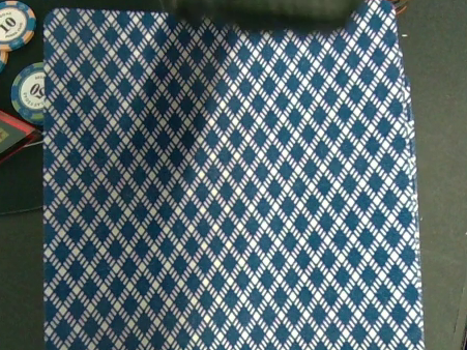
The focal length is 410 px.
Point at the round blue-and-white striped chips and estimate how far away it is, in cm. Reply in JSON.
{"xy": [8, 23], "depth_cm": 29.0}
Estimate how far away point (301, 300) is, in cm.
7.0
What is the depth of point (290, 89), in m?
0.072
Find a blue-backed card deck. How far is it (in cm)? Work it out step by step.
Position in the image: (233, 243)
Edges: (44, 236), (418, 229)
Apparent span = √((418 - 44)² + (236 - 229)²) = 374 px
True span ≈ 6.5 cm
Distance from the camera = focal length × true span / apparent span = 410 × 6.5 / 374 = 7.1 cm
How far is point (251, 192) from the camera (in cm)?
7.1
